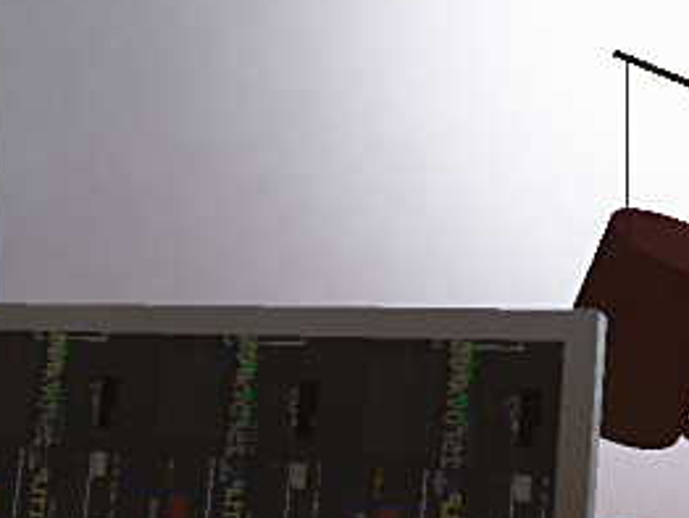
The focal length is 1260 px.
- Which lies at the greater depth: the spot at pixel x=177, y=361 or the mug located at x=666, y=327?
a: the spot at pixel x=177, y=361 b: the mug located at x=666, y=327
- b
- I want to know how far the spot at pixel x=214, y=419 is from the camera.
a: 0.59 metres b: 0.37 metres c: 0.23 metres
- b
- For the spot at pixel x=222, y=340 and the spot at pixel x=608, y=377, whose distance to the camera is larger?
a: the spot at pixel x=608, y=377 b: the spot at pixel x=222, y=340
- a
